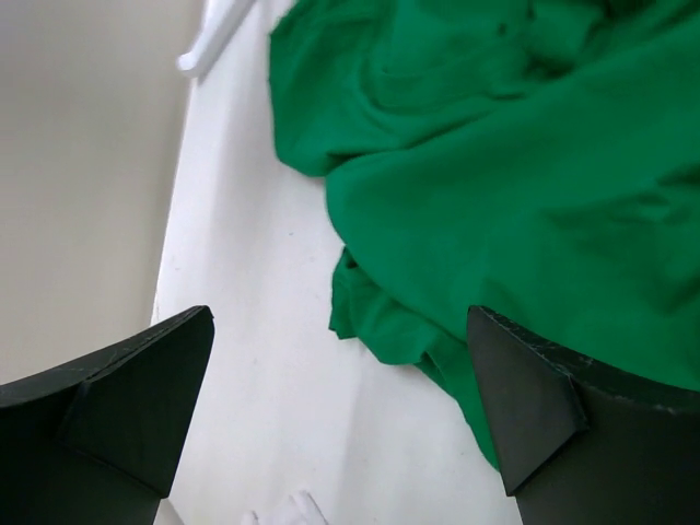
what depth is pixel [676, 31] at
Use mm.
Roughly 176 millimeters from the viewpoint.
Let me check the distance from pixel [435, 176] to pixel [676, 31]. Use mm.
They're about 119 millimeters apart.
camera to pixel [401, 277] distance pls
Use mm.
Estimated at 252 millimeters.
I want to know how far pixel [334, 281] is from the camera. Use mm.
I'd say 331 millimeters.
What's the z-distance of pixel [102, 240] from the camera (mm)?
It's roughly 619 millimeters from the lens.
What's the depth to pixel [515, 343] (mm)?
The camera is 105 millimeters from pixel [515, 343].
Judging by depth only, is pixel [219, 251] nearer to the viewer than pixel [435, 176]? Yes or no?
no
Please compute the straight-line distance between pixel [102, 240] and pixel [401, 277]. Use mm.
Somewhere around 541 millimeters.
